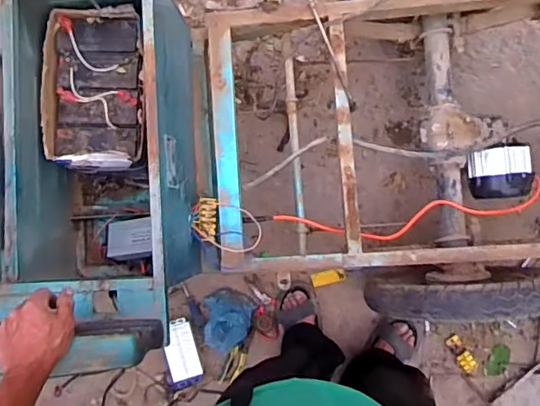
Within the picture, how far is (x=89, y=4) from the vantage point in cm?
107.5

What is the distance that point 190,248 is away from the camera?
44.06 inches

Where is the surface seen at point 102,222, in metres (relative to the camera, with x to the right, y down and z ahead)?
(-0.397, 0.045, 1.208)

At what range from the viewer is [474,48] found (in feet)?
4.784

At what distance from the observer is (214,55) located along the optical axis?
1180 millimetres

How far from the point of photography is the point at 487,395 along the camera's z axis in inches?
56.02

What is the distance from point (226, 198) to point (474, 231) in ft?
1.931

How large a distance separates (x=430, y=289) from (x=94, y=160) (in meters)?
0.740

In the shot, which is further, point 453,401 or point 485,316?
point 453,401

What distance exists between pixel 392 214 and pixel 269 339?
50.2 cm

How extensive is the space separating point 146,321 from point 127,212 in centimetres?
38.3

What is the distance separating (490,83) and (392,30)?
0.370 meters

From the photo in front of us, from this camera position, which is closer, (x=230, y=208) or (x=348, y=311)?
(x=230, y=208)

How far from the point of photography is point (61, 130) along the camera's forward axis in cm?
108.3

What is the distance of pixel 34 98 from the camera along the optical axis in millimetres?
1055

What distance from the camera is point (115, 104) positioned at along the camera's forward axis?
1066 mm

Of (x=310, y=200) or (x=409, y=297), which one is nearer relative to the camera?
(x=409, y=297)

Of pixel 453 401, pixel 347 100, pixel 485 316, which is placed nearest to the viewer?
pixel 485 316

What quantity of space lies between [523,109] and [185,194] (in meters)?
0.996

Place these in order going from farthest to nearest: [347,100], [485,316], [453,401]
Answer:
[453,401]
[347,100]
[485,316]

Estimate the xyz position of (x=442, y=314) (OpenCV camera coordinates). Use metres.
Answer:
(0.351, 0.226, 1.053)

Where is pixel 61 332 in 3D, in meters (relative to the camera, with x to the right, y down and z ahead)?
(-0.286, 0.177, 0.699)

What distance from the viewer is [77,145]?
1.069m
